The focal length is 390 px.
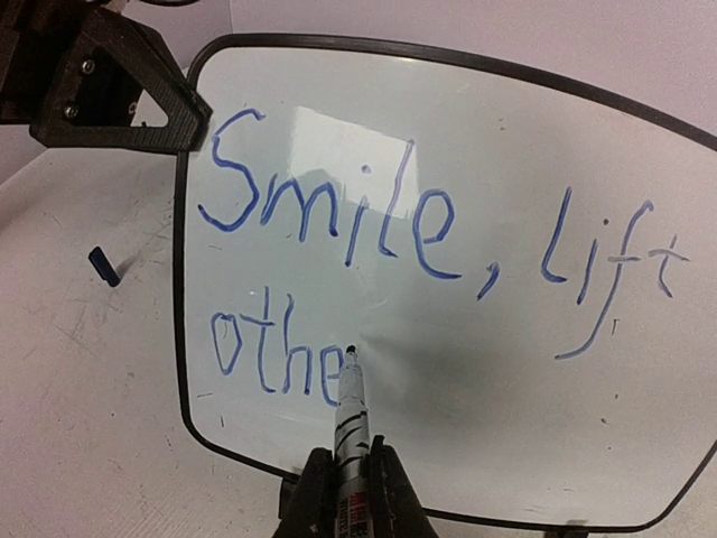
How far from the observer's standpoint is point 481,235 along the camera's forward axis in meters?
0.134

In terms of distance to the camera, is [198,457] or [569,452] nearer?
[569,452]

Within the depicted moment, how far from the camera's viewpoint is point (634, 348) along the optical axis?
0.425ft

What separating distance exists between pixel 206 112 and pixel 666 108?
0.529 metres

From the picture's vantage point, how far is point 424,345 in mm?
151

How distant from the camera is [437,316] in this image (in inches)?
5.74

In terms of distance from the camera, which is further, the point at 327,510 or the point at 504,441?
the point at 504,441

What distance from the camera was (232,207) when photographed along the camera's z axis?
0.152 metres

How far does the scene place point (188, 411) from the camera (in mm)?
192

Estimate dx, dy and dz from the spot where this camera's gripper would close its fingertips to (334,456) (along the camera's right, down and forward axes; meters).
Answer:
(-0.007, -0.002, 0.001)

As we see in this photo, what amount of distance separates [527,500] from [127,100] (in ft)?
0.940

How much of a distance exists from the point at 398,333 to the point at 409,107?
86 millimetres

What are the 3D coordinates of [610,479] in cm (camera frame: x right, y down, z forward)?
(13.4, 10.8, 14.8)

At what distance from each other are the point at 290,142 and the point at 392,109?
40mm

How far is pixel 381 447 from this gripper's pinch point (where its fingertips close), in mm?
9

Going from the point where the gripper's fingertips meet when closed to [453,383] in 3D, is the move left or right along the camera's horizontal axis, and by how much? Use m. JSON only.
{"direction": "right", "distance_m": 0.040}

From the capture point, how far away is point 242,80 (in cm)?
13.6

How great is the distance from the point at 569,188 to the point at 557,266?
0.029m

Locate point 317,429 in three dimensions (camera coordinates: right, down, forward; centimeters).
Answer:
(-1.6, 7.7, 17.6)

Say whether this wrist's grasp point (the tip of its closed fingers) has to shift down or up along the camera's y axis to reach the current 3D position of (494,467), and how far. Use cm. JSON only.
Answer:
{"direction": "down", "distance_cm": 4.4}

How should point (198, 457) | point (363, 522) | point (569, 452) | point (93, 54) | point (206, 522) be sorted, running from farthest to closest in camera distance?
point (198, 457)
point (206, 522)
point (569, 452)
point (93, 54)
point (363, 522)

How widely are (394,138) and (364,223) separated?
33 millimetres

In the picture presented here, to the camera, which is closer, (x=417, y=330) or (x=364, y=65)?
(x=364, y=65)

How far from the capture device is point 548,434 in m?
0.149

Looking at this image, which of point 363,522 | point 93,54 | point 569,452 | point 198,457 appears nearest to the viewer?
point 363,522

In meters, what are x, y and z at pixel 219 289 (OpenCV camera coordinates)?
(-0.058, 0.008, 0.165)

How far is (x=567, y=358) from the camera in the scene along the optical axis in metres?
0.138
